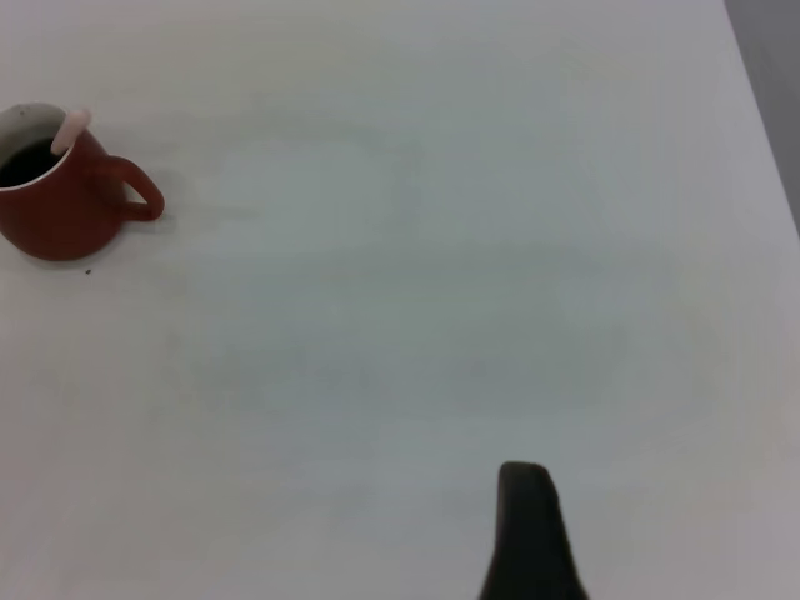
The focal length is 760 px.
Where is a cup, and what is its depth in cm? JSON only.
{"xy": [63, 206], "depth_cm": 52.4}
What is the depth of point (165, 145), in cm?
62.1
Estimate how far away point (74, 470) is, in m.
0.493
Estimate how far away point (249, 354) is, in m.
0.527
